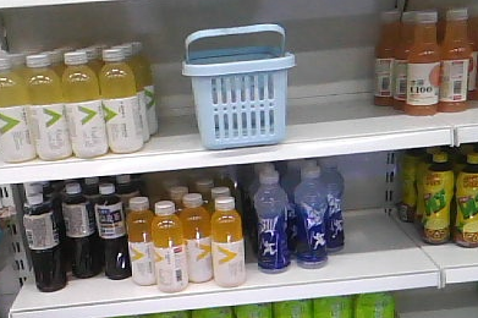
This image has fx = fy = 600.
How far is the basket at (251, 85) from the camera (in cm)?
106.1
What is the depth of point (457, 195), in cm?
131.8
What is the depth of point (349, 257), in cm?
135.0
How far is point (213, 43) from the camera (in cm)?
119.6
